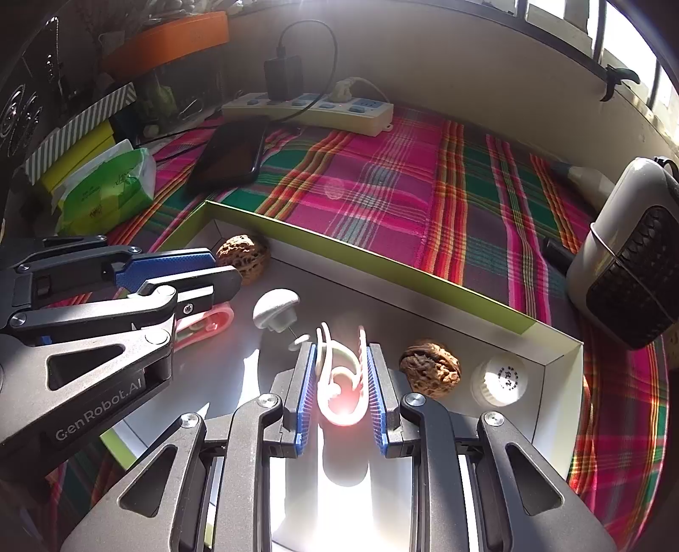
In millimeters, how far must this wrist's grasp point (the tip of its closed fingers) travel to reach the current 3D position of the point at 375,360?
30

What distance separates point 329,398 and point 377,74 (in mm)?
455

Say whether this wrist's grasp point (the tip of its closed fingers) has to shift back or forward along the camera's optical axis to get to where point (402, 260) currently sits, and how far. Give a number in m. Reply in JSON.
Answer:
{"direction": "forward", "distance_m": 0.034}

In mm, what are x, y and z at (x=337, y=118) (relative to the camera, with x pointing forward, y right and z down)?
(266, 0, -197)

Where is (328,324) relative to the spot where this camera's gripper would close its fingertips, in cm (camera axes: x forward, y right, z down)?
(0.9, -0.6, -1.5)

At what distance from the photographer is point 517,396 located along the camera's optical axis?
0.095 m

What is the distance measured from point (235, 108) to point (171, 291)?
1.165 feet

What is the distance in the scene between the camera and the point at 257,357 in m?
0.128

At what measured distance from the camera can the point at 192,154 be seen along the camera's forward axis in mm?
265

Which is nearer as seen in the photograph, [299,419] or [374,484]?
[299,419]

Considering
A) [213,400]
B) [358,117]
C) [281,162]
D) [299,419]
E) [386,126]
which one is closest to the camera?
[299,419]

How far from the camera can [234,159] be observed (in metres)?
0.227

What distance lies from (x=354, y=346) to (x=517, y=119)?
42.9 cm

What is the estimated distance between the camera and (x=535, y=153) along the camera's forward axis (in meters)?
0.287

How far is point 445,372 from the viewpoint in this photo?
3.97 inches

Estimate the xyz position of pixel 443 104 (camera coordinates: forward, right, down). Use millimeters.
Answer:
(323, 171, -291)

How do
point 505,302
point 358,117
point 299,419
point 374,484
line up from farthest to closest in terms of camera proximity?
point 358,117 > point 505,302 > point 374,484 > point 299,419

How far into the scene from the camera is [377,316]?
14.1 centimetres

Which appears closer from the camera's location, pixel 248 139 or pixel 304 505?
pixel 304 505

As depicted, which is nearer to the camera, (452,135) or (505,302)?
(505,302)

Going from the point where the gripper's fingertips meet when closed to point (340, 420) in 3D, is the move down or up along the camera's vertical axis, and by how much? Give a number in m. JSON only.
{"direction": "down", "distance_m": 0.018}

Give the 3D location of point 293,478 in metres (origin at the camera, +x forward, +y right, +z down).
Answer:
(0.095, -0.021, 0.089)

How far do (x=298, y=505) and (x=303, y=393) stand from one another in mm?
64

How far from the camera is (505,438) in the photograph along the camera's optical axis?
5.4 centimetres

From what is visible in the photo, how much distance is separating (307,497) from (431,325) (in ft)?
0.361

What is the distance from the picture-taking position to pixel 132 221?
19.9cm

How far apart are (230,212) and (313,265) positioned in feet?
0.201
